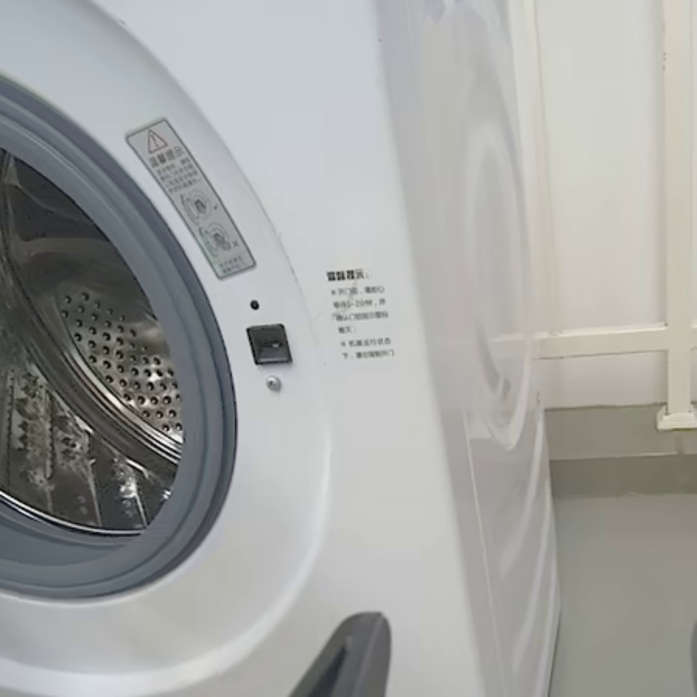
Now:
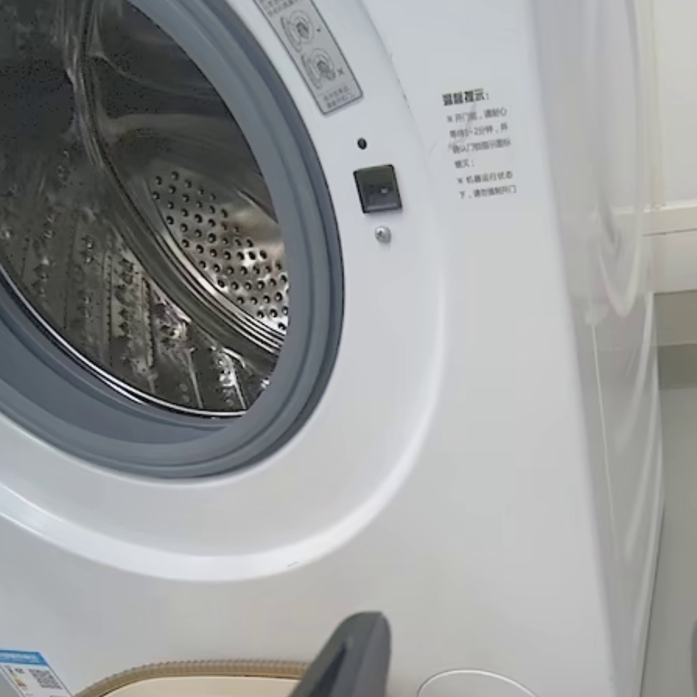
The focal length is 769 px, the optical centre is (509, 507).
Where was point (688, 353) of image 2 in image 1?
[581, 467]
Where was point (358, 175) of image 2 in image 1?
[251, 331]
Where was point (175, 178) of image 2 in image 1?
[84, 298]
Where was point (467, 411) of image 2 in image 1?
[352, 541]
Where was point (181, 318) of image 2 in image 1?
[84, 429]
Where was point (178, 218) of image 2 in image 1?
[86, 335]
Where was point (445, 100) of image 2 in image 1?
[329, 276]
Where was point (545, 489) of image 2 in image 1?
[426, 613]
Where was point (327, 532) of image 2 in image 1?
[216, 652]
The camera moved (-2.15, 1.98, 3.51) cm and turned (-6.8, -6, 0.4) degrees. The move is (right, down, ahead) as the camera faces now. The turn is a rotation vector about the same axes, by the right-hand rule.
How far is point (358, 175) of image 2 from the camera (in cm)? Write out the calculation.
In image 1: (251, 331)
Lens distortion: small
Without the rotation = (251, 331) rotated by (6.8, 6, -0.4) degrees = (329, 240)
Parallax in y = 240 − 175 = 65 px
Pixels from centre = 240 − 507 = -267 px
Depth = (focal length × move down − pixels from centre × move ahead) / parallax = (769 × 1.98 − (-267) × 3.51) / 65 = (1522.62 − (-937.17)) / 65 = 2459.79 / 65 = 37.8 cm
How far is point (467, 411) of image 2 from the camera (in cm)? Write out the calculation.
In image 1: (352, 541)
Lens distortion: small
Without the rotation = (352, 541) rotated by (6.8, 6, -0.4) degrees = (434, 451)
Parallax in y = 451 − 411 = 40 px
Pixels from centre = 451 − 507 = -56 px
Depth = (focal length × move down − pixels from centre × move ahead) / parallax = (769 × 1.98 − (-56) × 3.51) / 40 = (1522.62 − (-196.56)) / 40 = 1719.18 / 40 = 43.0 cm
